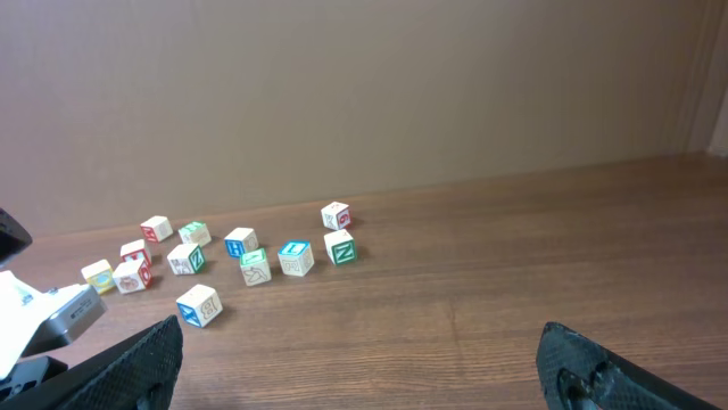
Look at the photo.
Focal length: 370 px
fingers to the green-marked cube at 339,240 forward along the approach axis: 0.32 m
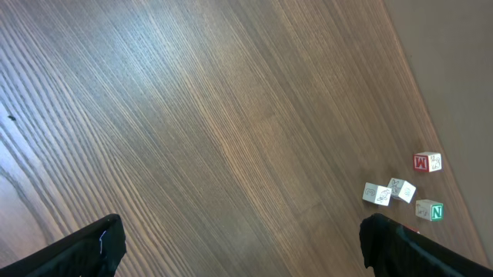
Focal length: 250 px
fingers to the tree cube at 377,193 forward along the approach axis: 0.26 m
